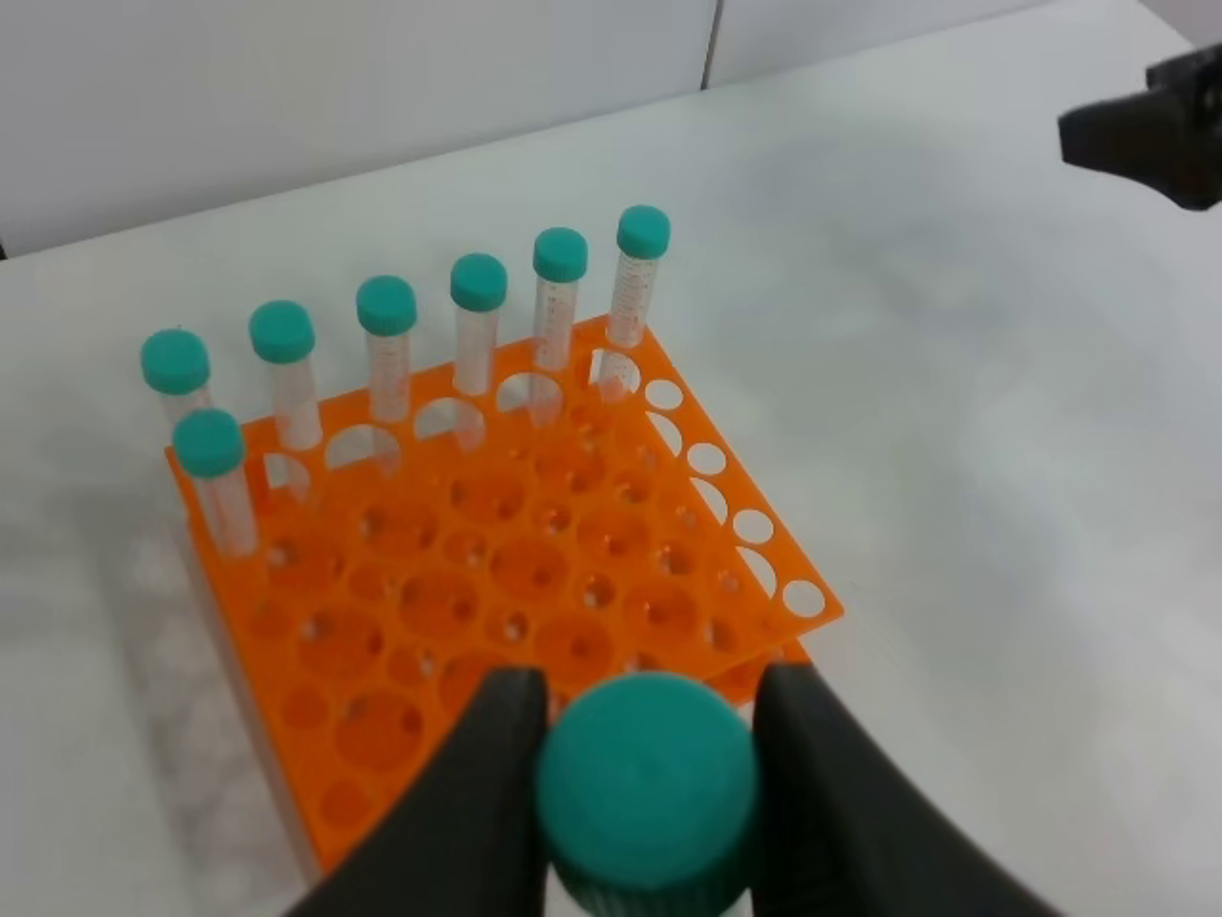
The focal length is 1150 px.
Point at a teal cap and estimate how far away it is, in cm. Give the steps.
Location: (646, 782)
Opposite edges: (537, 794), (757, 794)
Span in pixels = 757 - 537 = 220 px
True span: about 2.0 cm
Distance = focal length * true span / span in pixels = 1150 * 2.0 / 220 = 10.5 cm
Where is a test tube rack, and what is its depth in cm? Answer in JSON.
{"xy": [583, 549], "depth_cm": 44.8}
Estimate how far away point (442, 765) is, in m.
0.10
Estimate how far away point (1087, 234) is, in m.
0.66
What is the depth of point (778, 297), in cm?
59.8
